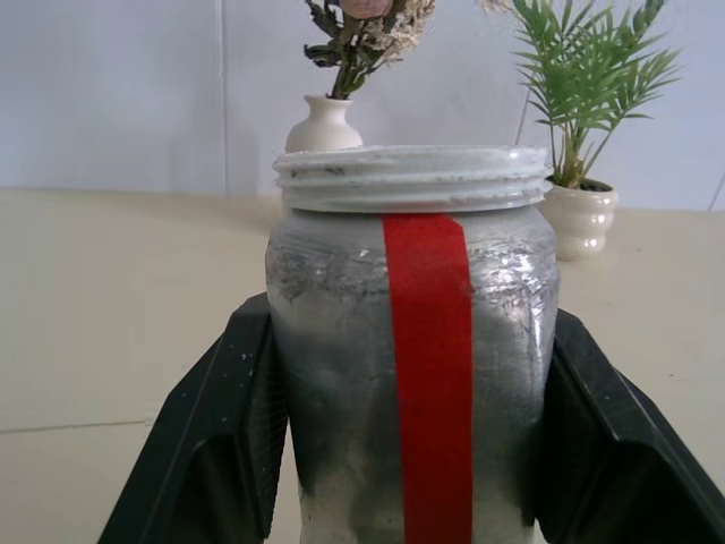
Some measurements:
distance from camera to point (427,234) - 0.060 metres
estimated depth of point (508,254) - 0.060 metres
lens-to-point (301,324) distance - 0.065 metres
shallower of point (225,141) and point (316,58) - point (316,58)
